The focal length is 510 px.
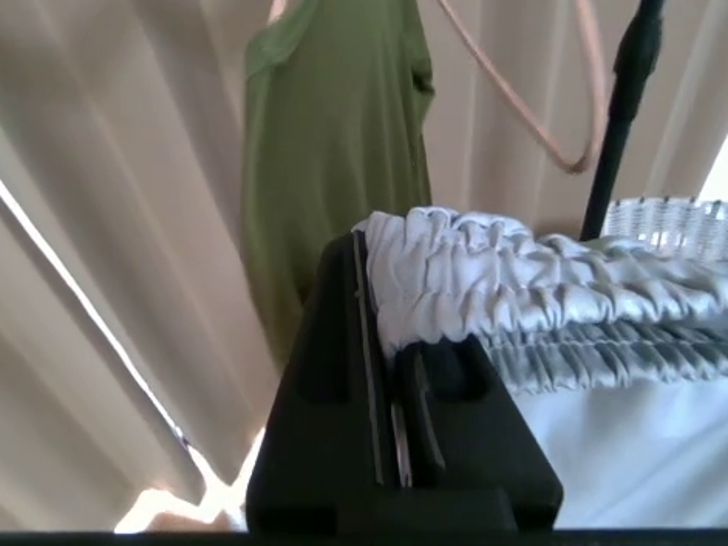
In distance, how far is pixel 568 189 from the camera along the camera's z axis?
3.058ft

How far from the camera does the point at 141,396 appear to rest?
2.244 feet

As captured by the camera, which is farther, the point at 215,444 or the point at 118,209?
the point at 215,444

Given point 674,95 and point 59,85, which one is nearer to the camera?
point 59,85

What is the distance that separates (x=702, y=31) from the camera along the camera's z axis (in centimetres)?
87.2

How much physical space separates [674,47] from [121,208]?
90.0 centimetres

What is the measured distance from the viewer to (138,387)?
675 millimetres

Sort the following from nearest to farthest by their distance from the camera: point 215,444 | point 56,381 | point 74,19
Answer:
point 74,19, point 56,381, point 215,444

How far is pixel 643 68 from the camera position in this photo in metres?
0.416

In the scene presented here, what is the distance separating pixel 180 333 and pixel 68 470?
27.7 centimetres

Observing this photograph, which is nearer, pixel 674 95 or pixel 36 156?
pixel 36 156

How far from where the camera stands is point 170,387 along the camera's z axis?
705 mm

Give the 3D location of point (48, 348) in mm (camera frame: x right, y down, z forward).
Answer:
(-370, 89, 565)

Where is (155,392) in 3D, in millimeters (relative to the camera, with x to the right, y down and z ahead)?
(-296, 169, 694)

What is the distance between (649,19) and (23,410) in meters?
0.767

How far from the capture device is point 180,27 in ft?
1.485

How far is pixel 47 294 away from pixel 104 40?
0.276 m

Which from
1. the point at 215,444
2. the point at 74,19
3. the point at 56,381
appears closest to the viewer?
the point at 74,19

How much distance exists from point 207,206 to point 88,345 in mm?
224

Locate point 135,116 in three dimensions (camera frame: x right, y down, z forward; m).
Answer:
(-0.224, -0.153, 0.477)

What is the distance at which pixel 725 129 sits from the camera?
1.139 meters

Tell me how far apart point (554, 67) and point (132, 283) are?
0.639 metres

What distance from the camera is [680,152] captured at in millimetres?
1101
